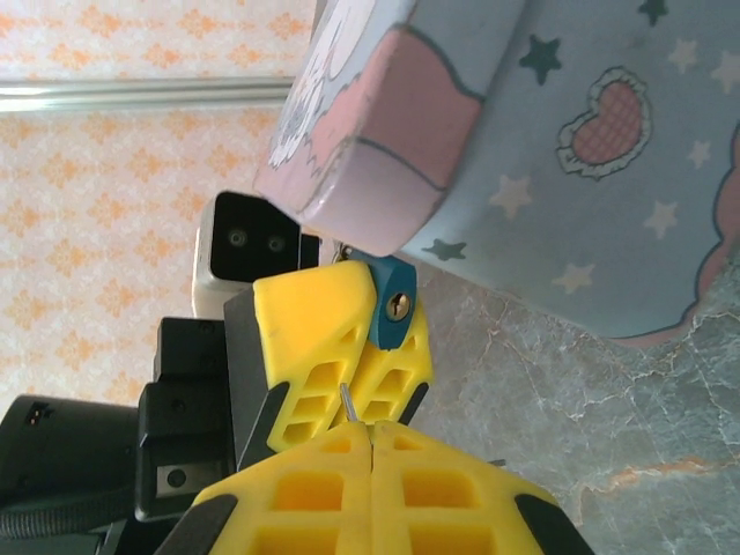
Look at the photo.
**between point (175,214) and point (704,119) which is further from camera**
point (175,214)

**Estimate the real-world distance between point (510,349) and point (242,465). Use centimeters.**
16.8 cm

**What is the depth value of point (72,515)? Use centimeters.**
18.8 cm

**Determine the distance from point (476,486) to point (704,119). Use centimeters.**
6.9 cm

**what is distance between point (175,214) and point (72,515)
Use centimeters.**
61.5 cm

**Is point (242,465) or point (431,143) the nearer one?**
point (431,143)

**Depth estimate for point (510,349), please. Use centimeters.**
25.5 cm

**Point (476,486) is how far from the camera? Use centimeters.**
6.6 cm

